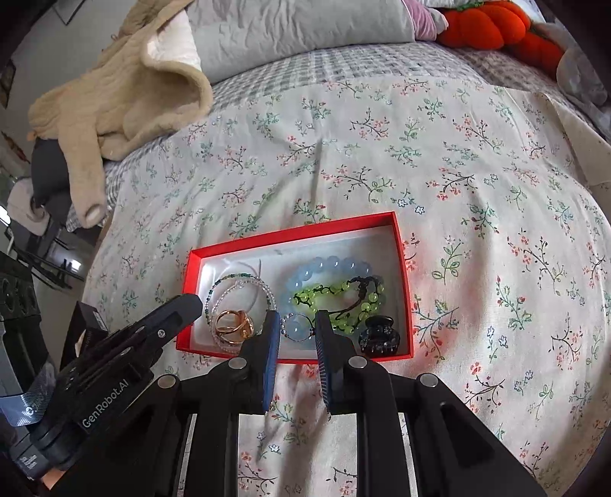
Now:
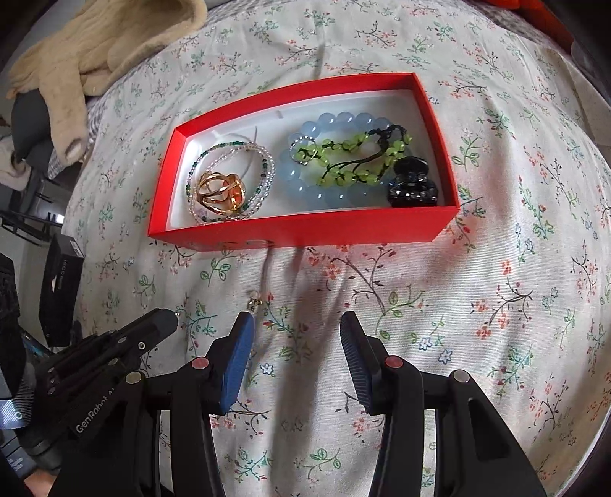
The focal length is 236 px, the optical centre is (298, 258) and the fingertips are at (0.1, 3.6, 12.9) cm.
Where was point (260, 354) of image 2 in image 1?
[269, 437]
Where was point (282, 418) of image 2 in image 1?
[285, 484]
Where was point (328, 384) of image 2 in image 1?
[321, 461]
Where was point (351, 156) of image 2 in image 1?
[337, 301]
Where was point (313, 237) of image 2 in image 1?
[308, 361]
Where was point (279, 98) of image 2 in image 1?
[277, 238]
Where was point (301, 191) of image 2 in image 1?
[297, 332]
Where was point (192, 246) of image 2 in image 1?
[212, 356]
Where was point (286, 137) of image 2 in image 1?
[284, 280]
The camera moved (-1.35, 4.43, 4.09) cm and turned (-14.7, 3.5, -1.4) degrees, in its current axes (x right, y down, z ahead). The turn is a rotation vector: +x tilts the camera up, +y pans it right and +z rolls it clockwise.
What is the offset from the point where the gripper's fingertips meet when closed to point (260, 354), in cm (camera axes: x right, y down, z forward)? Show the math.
Match in image 1: (269, 437)
Lens distortion: too large to triangulate
Depth ≈ 15.4 cm
Right of the camera ≈ -2.7 cm
Down from the camera ≈ 6.7 cm
From the fingertips = (right, down, depth) - fingertips = (-2.7, 6.7, 15.4) - (0.1, 3.6, 12.9) = (-2.8, 3.1, 2.5) cm
Between the fingers? no
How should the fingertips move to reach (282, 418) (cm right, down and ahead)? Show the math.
Match in image 1: (285, 484)
Lens distortion: too large to triangulate
Depth ≈ 13.7 cm
Right of the camera ≈ -1.2 cm
Down from the camera ≈ 11.2 cm
From the fingertips = (right, down, depth) - fingertips = (-1.2, 11.2, 13.7) - (0.1, 3.6, 12.9) = (-1.3, 7.6, 0.8) cm
Between the fingers? no
